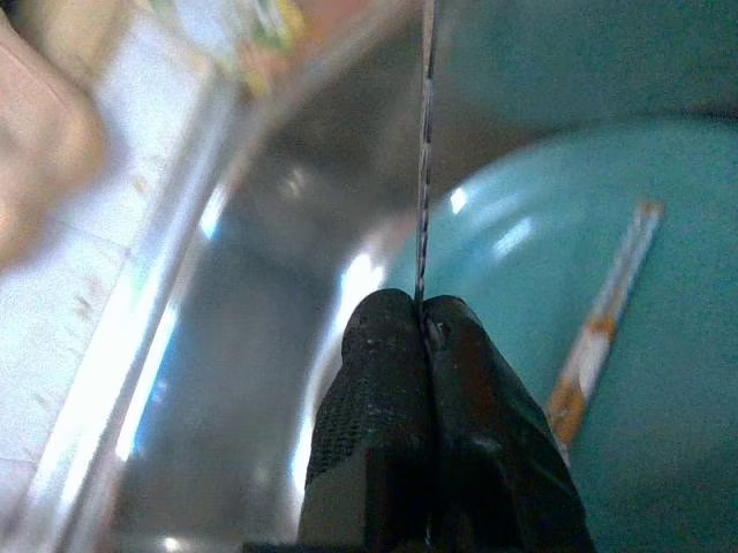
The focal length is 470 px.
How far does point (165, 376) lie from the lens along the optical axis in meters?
0.34

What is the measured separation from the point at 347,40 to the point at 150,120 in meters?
0.23

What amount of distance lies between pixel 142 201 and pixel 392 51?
0.28 metres

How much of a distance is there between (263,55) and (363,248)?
172 mm

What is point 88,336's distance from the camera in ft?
1.28

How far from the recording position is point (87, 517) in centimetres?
31.1

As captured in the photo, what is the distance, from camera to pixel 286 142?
0.34m

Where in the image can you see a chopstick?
[602, 327]

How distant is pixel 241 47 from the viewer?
1.171 feet

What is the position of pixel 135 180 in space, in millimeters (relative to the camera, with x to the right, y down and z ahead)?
(-212, -87, 416)

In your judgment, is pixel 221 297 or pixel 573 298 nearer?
pixel 573 298

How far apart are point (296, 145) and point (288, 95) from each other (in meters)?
0.04

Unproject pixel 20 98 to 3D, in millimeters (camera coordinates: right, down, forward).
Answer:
(-269, -138, 355)

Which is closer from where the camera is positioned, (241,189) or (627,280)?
(627,280)

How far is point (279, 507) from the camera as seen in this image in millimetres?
345

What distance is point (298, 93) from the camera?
12.46 inches

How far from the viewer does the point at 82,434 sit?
1.155 ft

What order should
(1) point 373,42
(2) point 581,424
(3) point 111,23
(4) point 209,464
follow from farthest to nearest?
(3) point 111,23
(4) point 209,464
(1) point 373,42
(2) point 581,424
